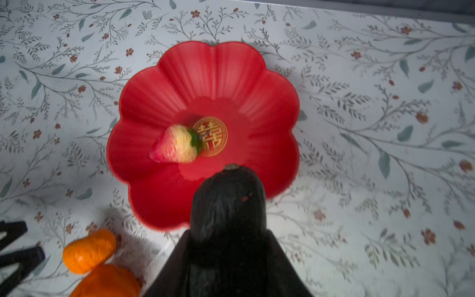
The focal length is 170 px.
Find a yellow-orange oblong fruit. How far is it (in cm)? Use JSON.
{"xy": [88, 252], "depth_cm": 19.6}
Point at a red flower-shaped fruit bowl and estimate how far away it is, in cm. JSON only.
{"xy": [216, 83], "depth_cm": 27.0}
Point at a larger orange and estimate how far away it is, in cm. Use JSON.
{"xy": [109, 281], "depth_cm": 18.6}
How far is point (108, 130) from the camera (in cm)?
28.4
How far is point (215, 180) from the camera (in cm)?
8.0
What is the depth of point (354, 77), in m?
0.264
